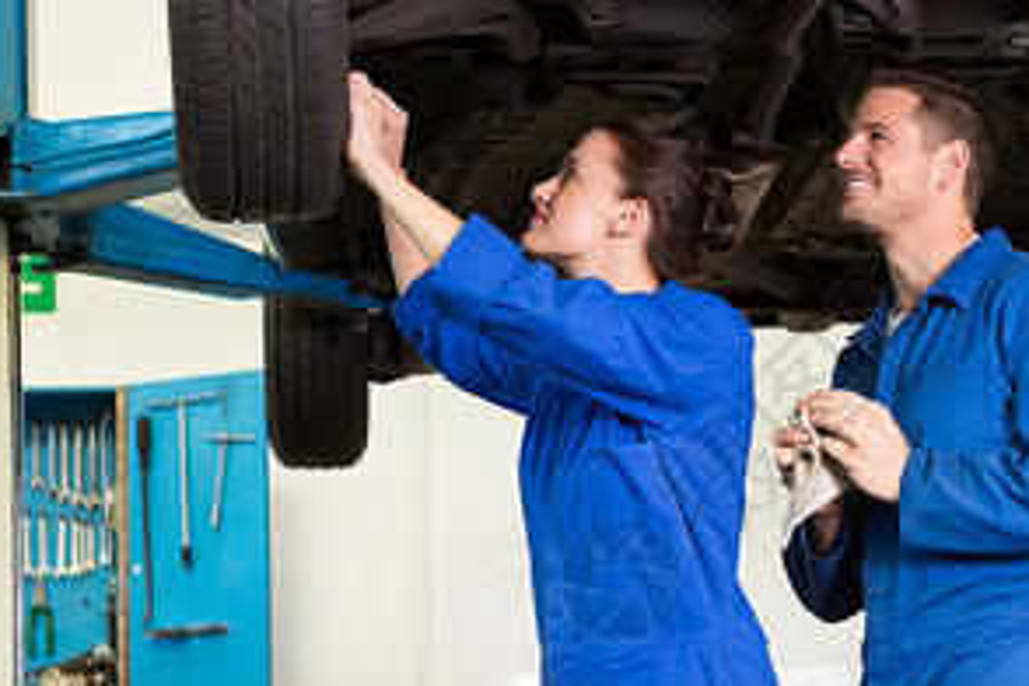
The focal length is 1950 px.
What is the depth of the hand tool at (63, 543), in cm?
628.5
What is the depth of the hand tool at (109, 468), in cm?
632.2
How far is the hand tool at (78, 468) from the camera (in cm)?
632.8
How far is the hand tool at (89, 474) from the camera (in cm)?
632.4
